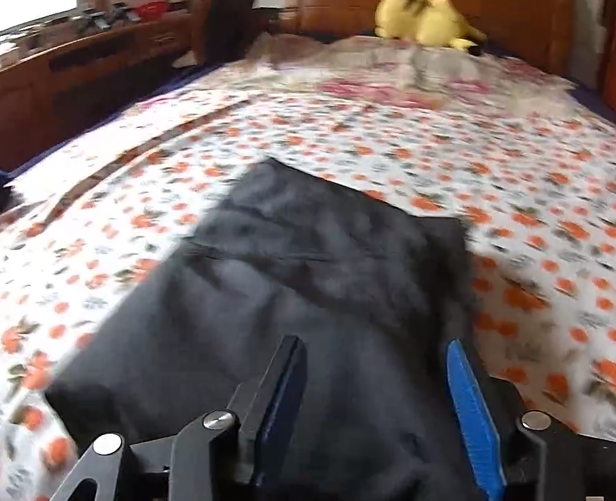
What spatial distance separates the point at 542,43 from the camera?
1.380 m

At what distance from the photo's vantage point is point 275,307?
25.8cm

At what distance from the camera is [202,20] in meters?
1.251

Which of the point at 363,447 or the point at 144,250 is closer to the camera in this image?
the point at 363,447

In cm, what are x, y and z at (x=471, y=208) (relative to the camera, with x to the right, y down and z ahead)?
(19.5, -5.1, 43.2)

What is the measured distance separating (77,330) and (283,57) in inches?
56.56

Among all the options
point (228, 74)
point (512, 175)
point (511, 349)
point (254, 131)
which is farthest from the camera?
point (228, 74)

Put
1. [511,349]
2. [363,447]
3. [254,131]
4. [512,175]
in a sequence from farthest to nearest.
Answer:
[254,131] → [512,175] → [511,349] → [363,447]

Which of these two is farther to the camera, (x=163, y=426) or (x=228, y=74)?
(x=228, y=74)

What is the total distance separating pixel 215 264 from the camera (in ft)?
0.992

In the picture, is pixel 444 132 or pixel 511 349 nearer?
pixel 511 349

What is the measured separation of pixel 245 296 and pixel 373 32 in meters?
1.699

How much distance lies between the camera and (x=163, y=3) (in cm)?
168.1

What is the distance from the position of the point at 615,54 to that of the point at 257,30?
1.584 meters

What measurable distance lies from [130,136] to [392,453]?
27.90 inches

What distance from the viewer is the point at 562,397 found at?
20.3 cm

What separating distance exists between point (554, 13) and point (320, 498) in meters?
2.029

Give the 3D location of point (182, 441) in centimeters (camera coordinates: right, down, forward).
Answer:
(-2.7, 3.8, 6.9)

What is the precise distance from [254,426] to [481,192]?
0.471m

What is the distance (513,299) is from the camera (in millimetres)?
295

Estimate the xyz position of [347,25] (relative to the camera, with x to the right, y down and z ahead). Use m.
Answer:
(0.150, -1.098, 1.661)

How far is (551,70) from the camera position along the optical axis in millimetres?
1415

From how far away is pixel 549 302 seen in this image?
0.935ft
